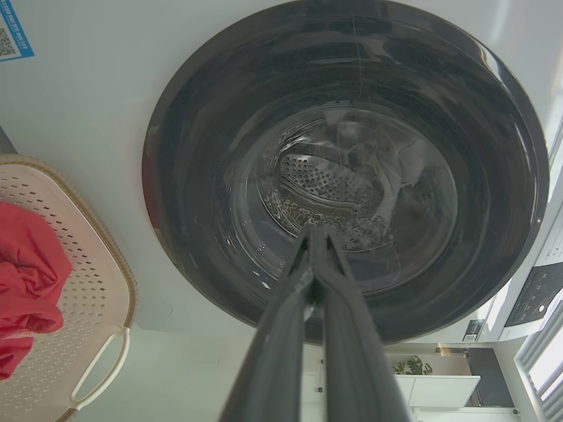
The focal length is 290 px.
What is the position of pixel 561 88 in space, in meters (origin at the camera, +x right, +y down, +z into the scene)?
(0.285, -0.127, 0.257)

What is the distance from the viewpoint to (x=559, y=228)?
346 millimetres

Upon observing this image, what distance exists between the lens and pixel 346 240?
42.9 cm

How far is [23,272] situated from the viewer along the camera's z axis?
34.9 cm

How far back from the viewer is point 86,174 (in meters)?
0.42

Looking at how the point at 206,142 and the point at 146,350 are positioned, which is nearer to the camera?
the point at 206,142

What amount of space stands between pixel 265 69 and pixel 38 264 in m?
0.35

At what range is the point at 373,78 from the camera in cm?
26.6

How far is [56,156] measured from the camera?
1.358ft

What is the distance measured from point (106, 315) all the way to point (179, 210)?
22.2cm

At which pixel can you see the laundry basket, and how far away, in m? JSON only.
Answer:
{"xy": [89, 275], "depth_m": 0.445}

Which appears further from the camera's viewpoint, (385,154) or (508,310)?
(508,310)

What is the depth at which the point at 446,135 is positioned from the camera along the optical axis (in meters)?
0.28

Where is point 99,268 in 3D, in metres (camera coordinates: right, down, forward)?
(-0.266, 0.084, 0.438)

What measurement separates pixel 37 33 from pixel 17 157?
5.40 inches

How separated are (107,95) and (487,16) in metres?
0.41

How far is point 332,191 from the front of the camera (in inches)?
15.57

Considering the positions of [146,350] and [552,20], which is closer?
[552,20]
